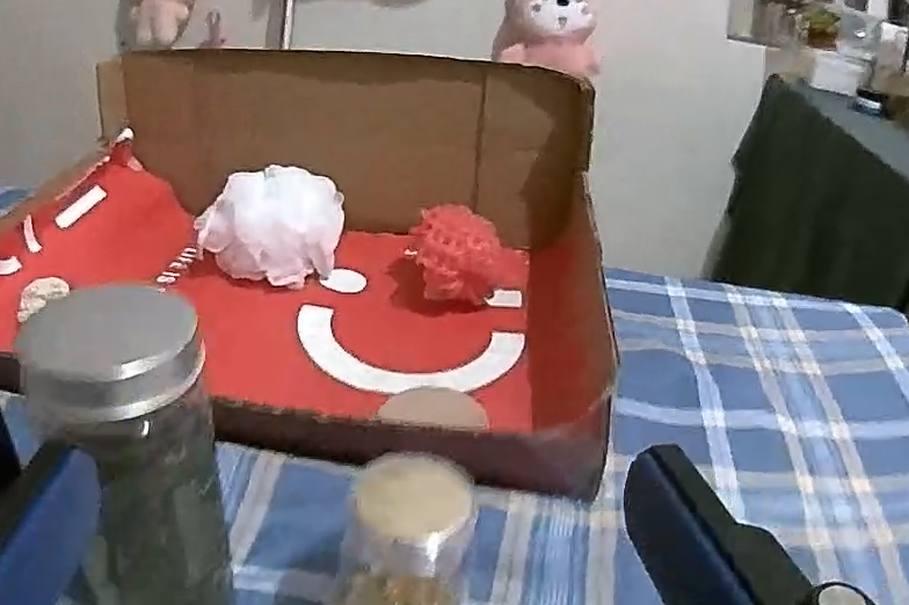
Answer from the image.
[INFO] estimated width of the red puff near (463, 261): 5.6 centimeters
[INFO] nearest pick (the cardboard box, the red puff near (463, 261)): the red puff
